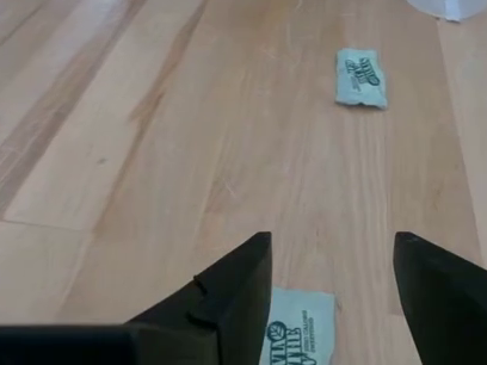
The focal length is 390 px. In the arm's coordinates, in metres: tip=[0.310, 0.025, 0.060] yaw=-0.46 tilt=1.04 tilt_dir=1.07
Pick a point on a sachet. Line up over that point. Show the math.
Sachet: at (299, 352)
Where the gripper would land: (304, 334)
Error right in the picture ≈ -0.002 m
Error up in the picture ≈ -0.008 m
Picture right, in the arm's axes = (cos(yaw), sin(yaw)) = (cos(-0.46), sin(-0.46)) = (0.896, -0.444)
Picture up, in the arm's axes = (-sin(yaw), cos(yaw)) = (0.444, 0.896)
Move = error right × picture right + error up × picture up = -0.002 × (0.896, -0.444) + (-0.008) × (0.444, 0.896) = (-0.005, -0.006) m
Goal = tip + move = (0.310, 0.025) + (-0.005, -0.006) = (0.305, 0.019) m
Length of the move = √((-0.005)² + (-0.006)²) = 0.008 m
Lined up before the move (within 0.02 m)? 0.008 < 0.02, so yes
